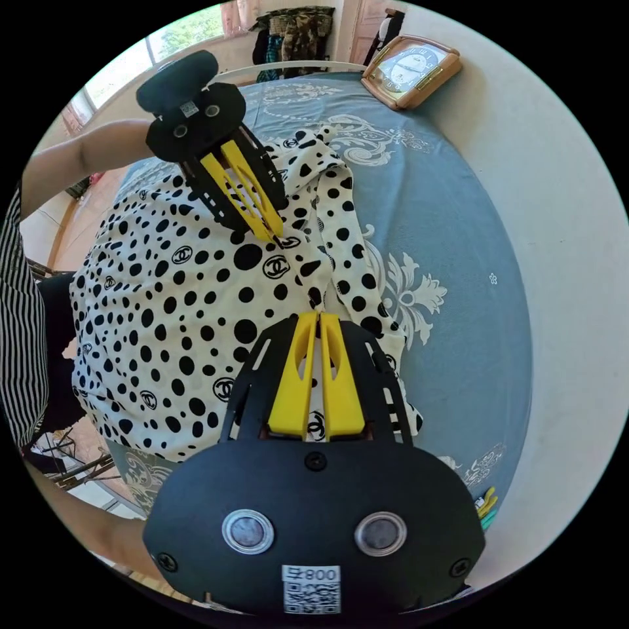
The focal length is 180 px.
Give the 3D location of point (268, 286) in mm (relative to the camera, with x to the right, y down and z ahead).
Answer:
(-49, -36, 196)

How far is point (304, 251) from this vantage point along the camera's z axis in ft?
0.645

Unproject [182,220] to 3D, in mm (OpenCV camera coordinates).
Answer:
(-190, -143, 203)

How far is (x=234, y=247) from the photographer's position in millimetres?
200

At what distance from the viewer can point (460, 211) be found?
8.70 inches

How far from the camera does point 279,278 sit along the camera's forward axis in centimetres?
19.7

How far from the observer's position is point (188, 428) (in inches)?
6.84

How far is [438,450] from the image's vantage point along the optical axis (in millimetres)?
180

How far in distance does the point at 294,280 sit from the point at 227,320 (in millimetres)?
87

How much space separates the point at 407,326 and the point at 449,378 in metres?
0.094

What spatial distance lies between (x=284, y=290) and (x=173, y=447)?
0.260 metres

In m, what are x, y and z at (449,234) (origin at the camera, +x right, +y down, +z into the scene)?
(0.204, -0.127, 0.215)

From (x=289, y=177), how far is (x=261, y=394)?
0.255 meters

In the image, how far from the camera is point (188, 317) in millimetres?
190

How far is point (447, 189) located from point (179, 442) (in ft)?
1.892

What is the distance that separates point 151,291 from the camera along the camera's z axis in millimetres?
188

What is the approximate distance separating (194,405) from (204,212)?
25.0 centimetres

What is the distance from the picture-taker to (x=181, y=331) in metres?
0.188
